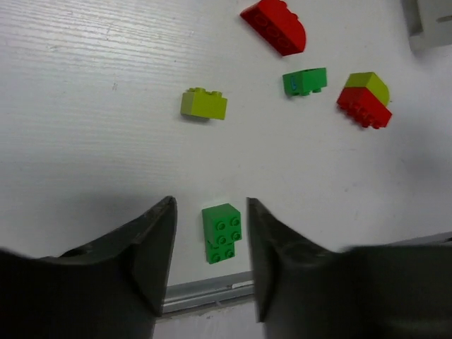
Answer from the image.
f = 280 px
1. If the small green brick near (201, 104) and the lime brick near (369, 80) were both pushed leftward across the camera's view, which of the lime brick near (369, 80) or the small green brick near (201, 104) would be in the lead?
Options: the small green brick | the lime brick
the small green brick
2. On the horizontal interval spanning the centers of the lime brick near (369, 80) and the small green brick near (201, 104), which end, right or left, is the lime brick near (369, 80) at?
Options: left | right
right
